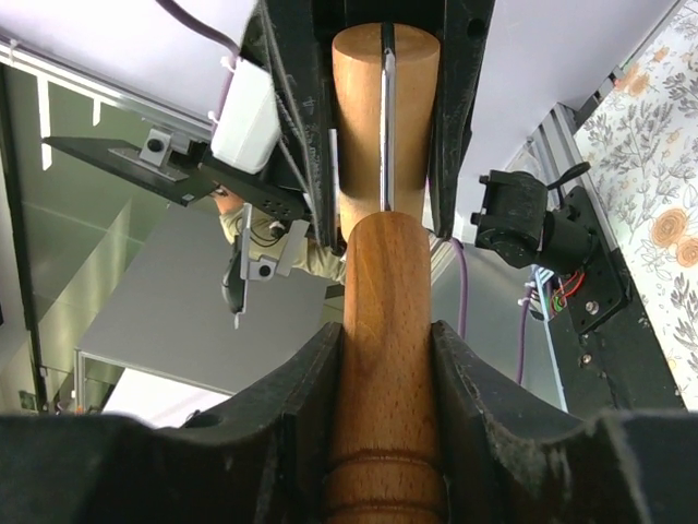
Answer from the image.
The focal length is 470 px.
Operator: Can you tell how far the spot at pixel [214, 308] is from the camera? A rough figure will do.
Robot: 227 centimetres
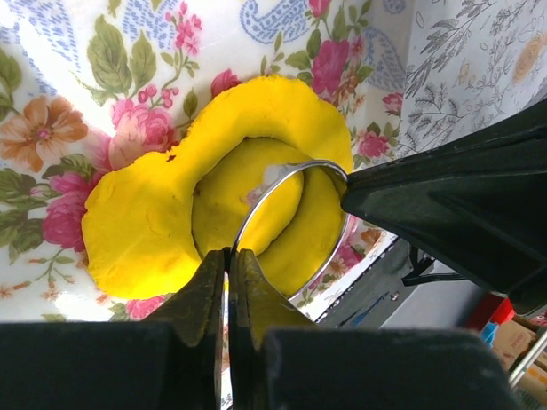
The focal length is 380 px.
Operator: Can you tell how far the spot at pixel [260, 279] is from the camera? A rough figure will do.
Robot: 10 centimetres
